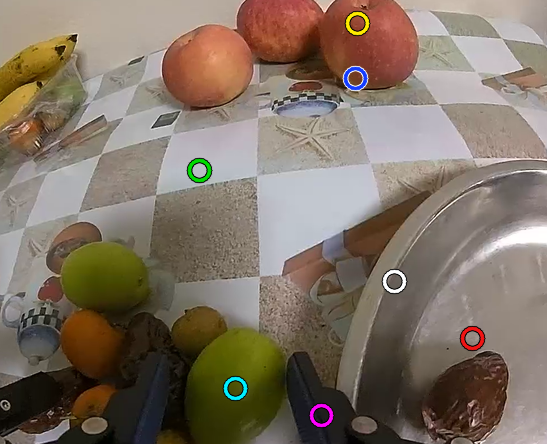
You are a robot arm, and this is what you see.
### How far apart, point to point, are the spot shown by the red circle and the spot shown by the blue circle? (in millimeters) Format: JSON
{"estimate_mm": 182}

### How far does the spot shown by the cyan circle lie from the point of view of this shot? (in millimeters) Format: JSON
{"estimate_mm": 107}

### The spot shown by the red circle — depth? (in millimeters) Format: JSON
{"estimate_mm": 128}

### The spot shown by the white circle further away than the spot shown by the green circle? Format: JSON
{"estimate": false}

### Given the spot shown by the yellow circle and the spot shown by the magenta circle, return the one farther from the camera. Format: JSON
{"estimate": "spot shown by the yellow circle"}

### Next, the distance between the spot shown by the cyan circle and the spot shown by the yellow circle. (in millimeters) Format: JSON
{"estimate_mm": 225}

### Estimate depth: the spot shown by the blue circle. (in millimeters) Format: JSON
{"estimate_mm": 226}

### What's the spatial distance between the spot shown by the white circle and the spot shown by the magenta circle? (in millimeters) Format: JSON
{"estimate_mm": 60}

